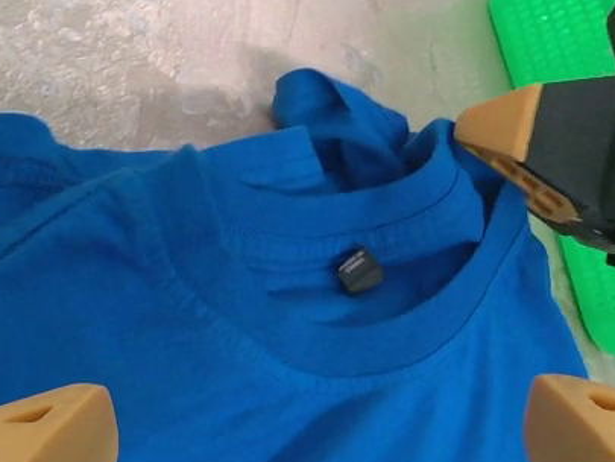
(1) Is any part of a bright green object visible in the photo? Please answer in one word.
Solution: Yes
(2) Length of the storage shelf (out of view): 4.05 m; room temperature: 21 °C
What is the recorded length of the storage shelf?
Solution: The recorded length of the storage shelf is 4.05 m.
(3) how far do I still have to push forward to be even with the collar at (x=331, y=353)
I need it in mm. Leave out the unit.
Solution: 79
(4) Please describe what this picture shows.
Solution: A blue shirt with a dark tag inside its neckline lies on a pale surface, with a bright green object at the right and orange and black gripper parts around the edges.
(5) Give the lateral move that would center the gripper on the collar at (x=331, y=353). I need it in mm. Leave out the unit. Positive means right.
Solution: 6
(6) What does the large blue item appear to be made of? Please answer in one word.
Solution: Fabric
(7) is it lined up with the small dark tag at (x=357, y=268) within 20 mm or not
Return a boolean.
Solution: false
